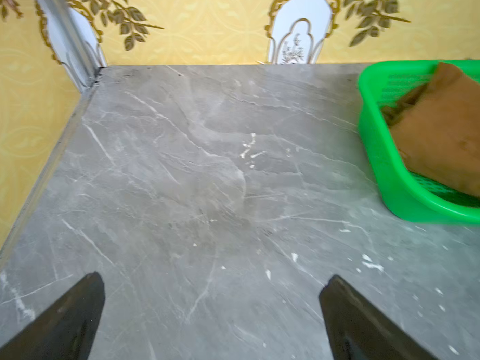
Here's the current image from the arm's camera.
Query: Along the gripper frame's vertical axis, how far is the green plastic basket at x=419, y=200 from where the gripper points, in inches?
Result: Shift 2.9 in down.
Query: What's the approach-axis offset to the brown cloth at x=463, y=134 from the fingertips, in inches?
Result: 9.4 in ahead.
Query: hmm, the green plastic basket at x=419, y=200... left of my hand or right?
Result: Going by the photo, right.
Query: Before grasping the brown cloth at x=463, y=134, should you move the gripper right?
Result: Yes.
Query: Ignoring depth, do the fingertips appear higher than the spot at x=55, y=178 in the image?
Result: No.
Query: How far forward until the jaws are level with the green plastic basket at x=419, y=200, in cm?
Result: That'd be 15.5 cm.
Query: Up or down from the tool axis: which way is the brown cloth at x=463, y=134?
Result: Move down.
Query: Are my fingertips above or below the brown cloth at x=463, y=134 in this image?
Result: In the image, the fingertips are below the brown cloth at x=463, y=134.
